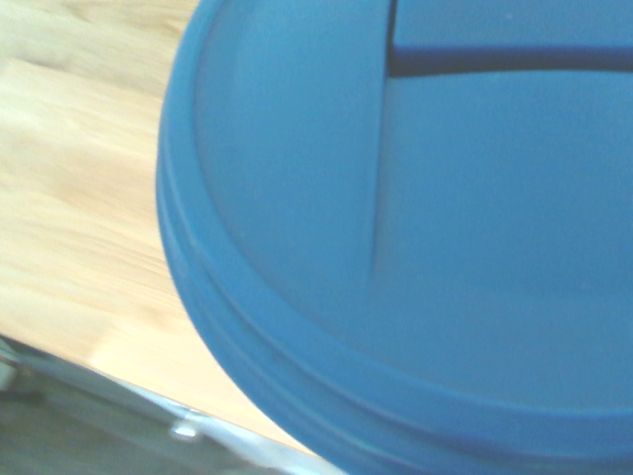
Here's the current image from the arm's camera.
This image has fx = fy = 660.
Please tell me the depth of point [84, 224] as seen from the camera. In cm, please. Roughly is fine. Number only.
Answer:
47
please estimate depth for point [74, 382]
In cm, please. Roughly is fine. Number only.
Answer:
139
What distance is point [168, 464] from the camera at? In cm, please. Roughly is fine. Number only.
Answer:
131
Can you tell how far point [166, 331] is from the camera? In cm, please. Roughly is fine. Number only.
Answer:
44
Based on this photo, what's the distance between point [168, 464] and point [8, 206]? In cm, please. Roughly is fine. Number only.
Answer:
95
Depth to point [136, 351], please. In cm, please. Roughly is fine. Number only.
Answer:
43
